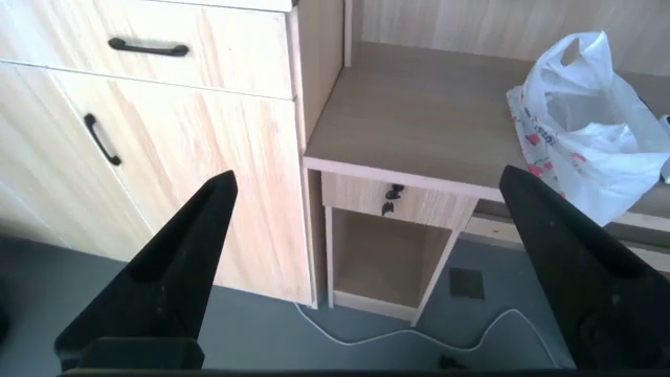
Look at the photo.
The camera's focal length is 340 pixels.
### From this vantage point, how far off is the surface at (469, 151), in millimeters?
602 millimeters

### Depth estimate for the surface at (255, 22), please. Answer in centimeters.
43.6 centimeters

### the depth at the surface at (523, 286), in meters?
1.121 meters

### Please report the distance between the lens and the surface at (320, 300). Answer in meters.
1.056 meters

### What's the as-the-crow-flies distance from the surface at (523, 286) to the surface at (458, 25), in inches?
32.8 inches

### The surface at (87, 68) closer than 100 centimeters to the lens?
yes

